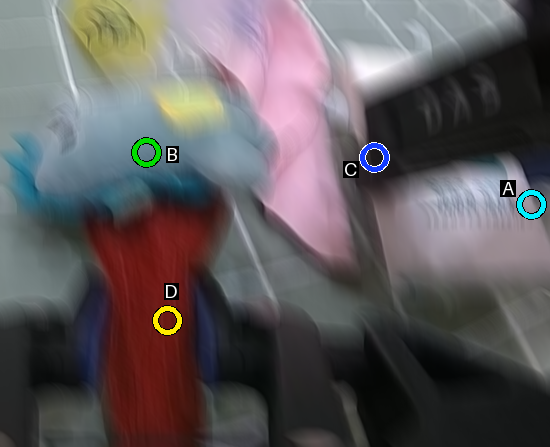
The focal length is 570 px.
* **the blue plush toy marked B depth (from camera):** 14.5 centimetres.
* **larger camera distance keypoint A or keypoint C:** Keypoint A.
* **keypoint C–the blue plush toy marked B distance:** 5.9 centimetres.
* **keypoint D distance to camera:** 13.6 centimetres.
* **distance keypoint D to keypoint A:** 14.4 centimetres.
